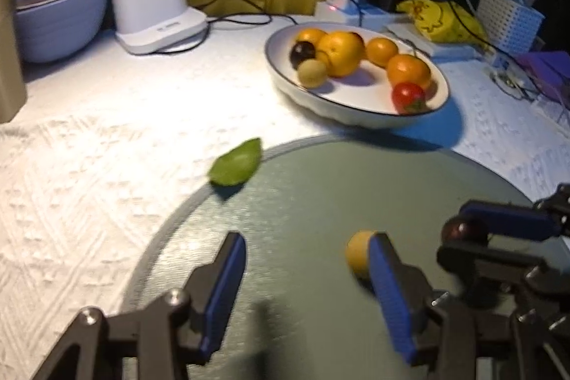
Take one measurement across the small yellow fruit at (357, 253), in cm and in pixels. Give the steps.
Actual span ~ 2.3 cm
Endpoints: (355, 276), (361, 230)
Span in the image = sqrt((361 - 355)**2 + (276 - 230)**2) = 46 px
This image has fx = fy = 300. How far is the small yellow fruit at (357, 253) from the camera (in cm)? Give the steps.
Distance = focal length * actual span / span in the image = 300 * 2.3 / 46 = 15.0 cm
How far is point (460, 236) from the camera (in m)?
0.131
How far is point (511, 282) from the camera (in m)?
0.097
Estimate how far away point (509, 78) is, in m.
0.368
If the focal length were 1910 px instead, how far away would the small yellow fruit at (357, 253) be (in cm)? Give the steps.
Distance = focal length * actual span / span in the image = 1910 * 2.3 / 46 = 95.5 cm
